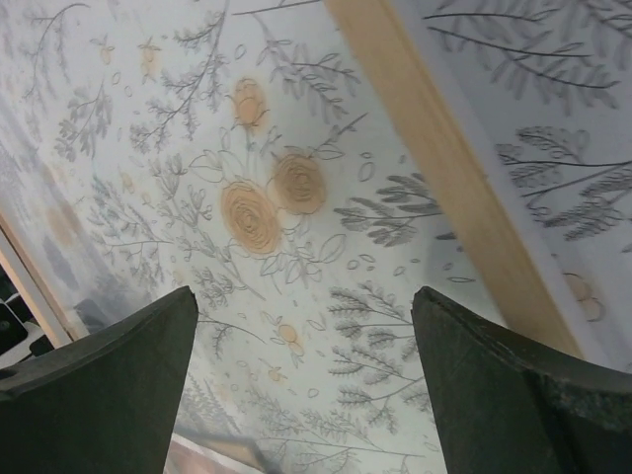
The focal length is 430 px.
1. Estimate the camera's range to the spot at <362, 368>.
8.0 inches
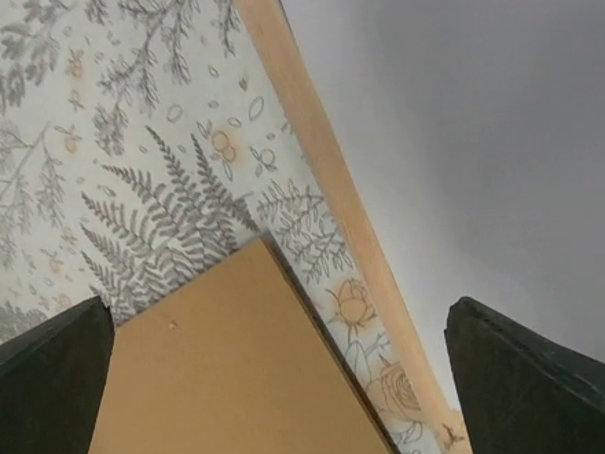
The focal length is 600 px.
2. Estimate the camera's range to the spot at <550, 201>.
6.8 inches
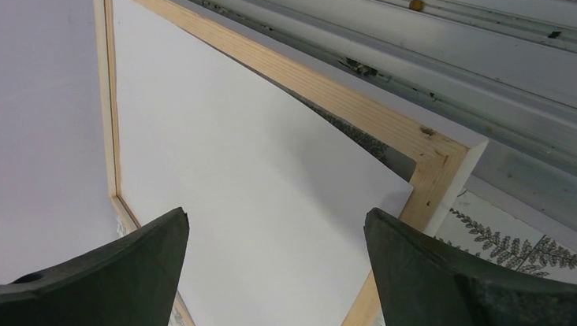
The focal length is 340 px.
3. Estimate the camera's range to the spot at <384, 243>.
4.7 inches
